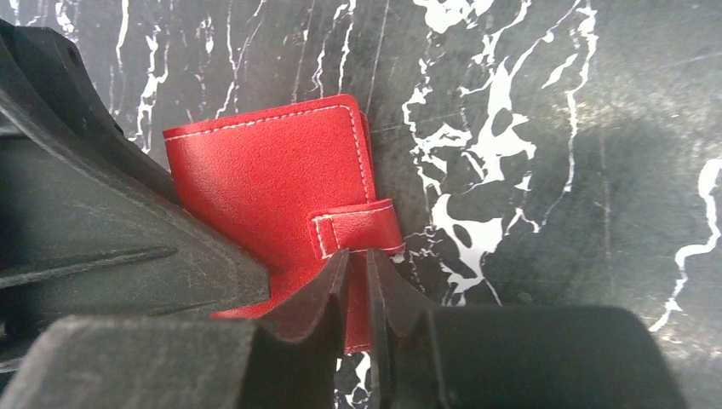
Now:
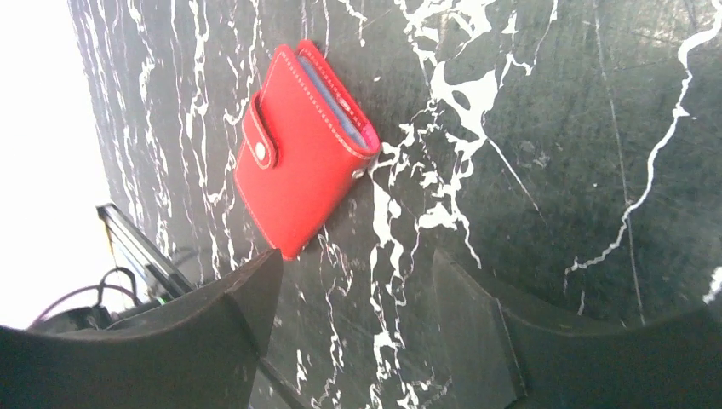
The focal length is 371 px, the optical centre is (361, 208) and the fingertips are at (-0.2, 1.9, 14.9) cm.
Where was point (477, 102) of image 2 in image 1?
[479, 242]
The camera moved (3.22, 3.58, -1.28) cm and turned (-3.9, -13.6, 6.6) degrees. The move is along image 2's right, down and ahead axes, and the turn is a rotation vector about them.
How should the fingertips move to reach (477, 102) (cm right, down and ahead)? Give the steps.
In image 1: (479, 242)
Lens distortion: small
Corrected for the turn = (479, 242) rotated by (3.9, 13.6, -6.6) degrees = (588, 198)
Parallax in x = 588 - 477 = 111 px
Pixels from centre = 588 - 361 = 227 px
Depth = (focal length * move right - pixels from centre * move ahead) / parallax = (371 * 3.22 - 227 * (-1.28)) / 111 = (1194.62 - (-290.56)) / 111 = 1485.18 / 111 = 13.4 cm
Right of the camera = (x - centre x) * depth / focal length = (477 - 361) * 13.4 / 371 = 4.2 cm
Down from the camera = (y - centre y) * depth / focal length = (102 - 208) * 13.4 / 371 = -3.8 cm
From the fingertips = (right, down, depth) - fingertips = (4.2, -3.8, 13.4) - (-0.2, 1.9, 14.9) = (4.4, -5.7, -1.5) cm
If I closed now, would that point be between the fingertips? no
